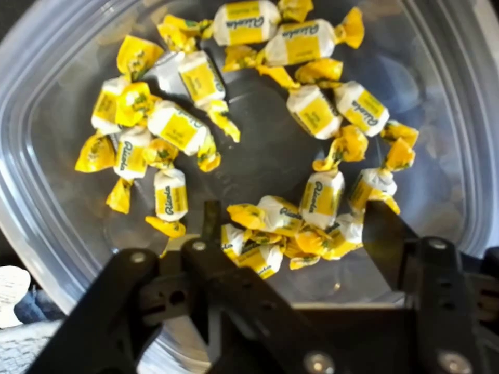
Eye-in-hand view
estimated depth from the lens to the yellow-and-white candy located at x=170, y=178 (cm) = 17
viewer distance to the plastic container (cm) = 15
